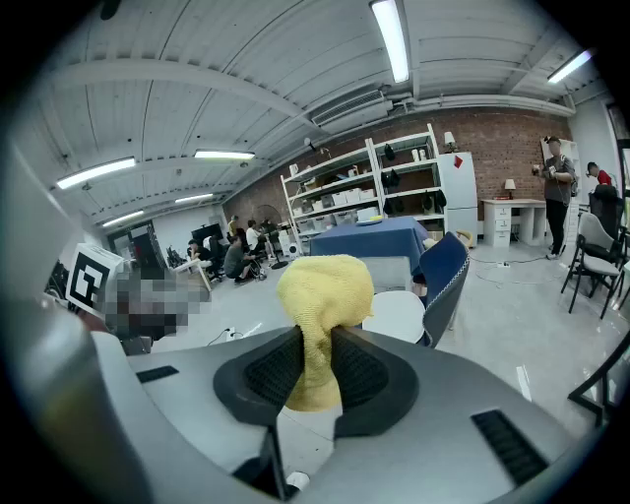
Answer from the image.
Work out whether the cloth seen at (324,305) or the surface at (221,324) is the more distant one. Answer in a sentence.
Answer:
For the cloth seen at (324,305) versus the surface at (221,324), the deeper object is the surface at (221,324).
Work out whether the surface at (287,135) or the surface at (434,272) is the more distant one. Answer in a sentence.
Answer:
For the surface at (287,135) versus the surface at (434,272), the deeper object is the surface at (287,135).
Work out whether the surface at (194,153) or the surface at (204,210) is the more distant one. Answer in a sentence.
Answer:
For the surface at (194,153) versus the surface at (204,210), the deeper object is the surface at (204,210).
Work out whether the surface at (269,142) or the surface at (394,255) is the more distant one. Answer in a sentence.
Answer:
For the surface at (269,142) versus the surface at (394,255), the deeper object is the surface at (269,142).
